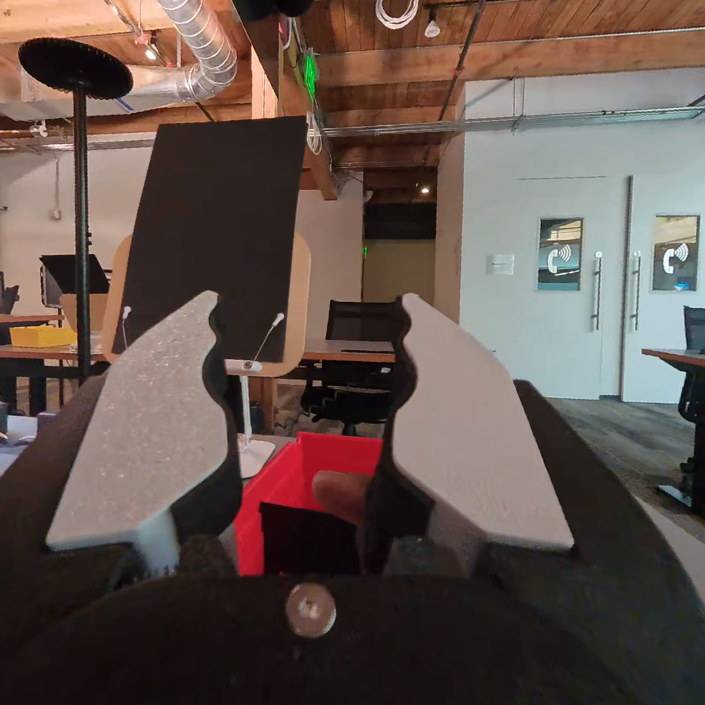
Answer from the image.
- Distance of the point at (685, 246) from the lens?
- 4.66m
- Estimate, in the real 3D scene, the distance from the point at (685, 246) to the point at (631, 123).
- 1.39m
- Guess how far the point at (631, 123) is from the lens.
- 4.51m
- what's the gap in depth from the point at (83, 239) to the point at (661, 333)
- 3.19m
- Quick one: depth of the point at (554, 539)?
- 0.07m
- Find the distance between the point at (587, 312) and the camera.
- 4.80m
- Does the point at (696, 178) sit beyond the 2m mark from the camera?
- yes
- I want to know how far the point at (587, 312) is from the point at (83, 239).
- 4.83m
